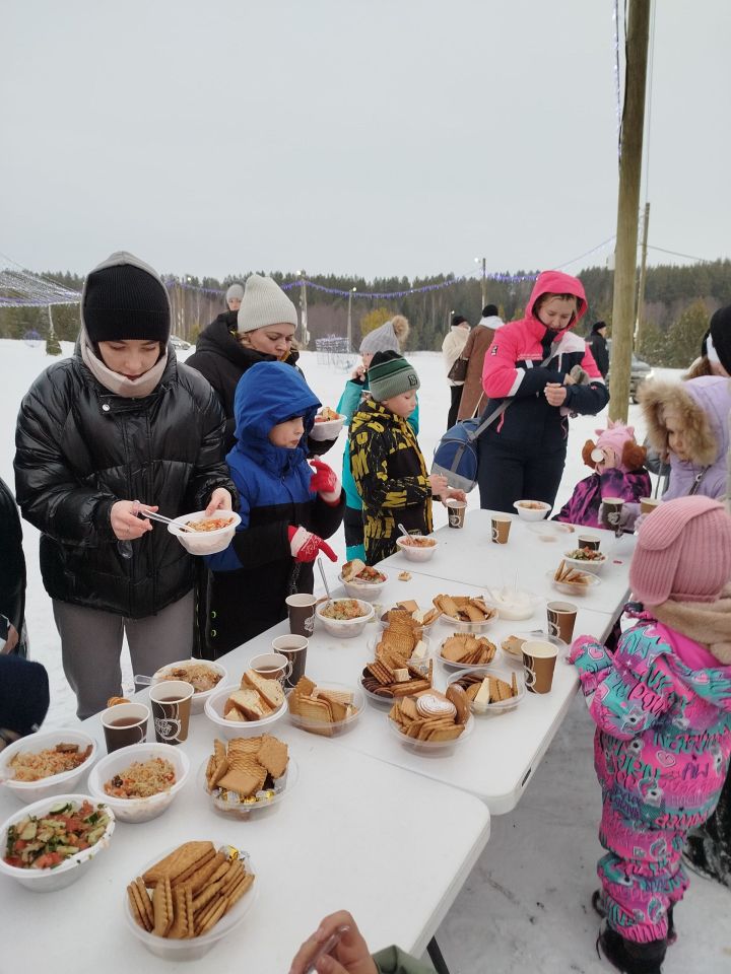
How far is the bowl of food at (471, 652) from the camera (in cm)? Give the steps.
Edges: (439, 647), (496, 653)
Real size ≈ 17.3 cm
Apparent size = sqrt((496 - 439)^2 + (653 - 647)^2) = 57 px
Focal length ≈ 560 px
Depth = focal length * real size / apparent size = 560 * 17.3 / 57 = 170.0 cm
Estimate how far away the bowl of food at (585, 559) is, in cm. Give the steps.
Edges: (564, 554), (606, 564)
Real size ≈ 19.8 cm
Apparent size = sqrt((606 - 564)^2 + (564 - 554)^2) = 43 px
Depth = focal length * real size / apparent size = 560 * 19.8 / 43 = 257.9 cm
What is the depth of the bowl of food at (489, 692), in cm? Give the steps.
Edges: (448, 683), (522, 683)
Real size ≈ 20.6 cm
Apparent size = 522 - 448 = 74 px
Depth = focal length * real size / apparent size = 560 * 20.6 / 74 = 155.9 cm
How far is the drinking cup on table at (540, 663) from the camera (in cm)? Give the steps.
Edges: (540, 639), (540, 694)
Real size ≈ 16.1 cm
Apparent size = 694 - 639 = 55 px
Depth = focal length * real size / apparent size = 560 * 16.1 / 55 = 163.9 cm
